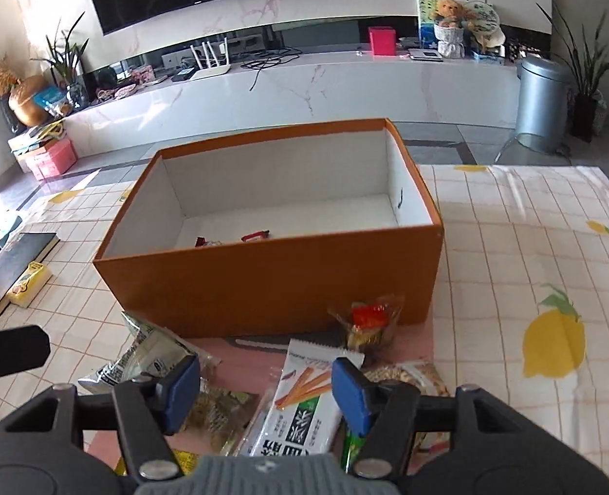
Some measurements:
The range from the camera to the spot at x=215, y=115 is 172.3cm.
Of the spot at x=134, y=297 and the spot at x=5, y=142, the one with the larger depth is the spot at x=5, y=142.
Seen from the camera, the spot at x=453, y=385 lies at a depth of 28.1cm.
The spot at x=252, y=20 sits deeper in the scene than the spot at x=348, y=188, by 111.2cm.
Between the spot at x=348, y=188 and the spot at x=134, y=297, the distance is 30.1cm.
